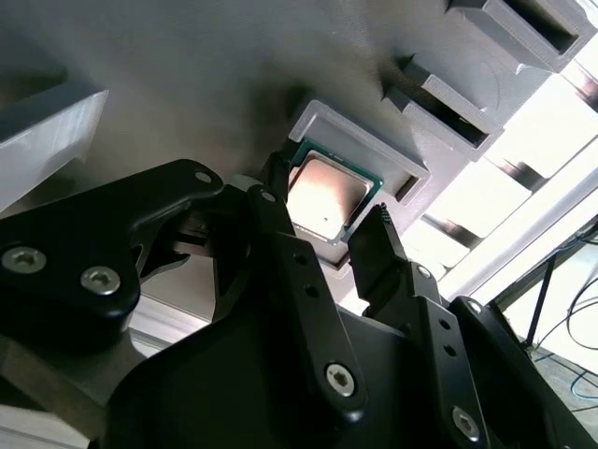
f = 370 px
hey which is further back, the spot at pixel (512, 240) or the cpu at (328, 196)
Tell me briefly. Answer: The spot at pixel (512, 240), by depth.
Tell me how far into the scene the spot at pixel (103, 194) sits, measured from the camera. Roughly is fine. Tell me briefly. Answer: Roughly 9 centimeters from the viewpoint.
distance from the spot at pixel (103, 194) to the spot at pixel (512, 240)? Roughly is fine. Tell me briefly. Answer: I'd say 19 centimeters.
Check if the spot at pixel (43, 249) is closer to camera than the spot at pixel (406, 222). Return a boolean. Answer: True
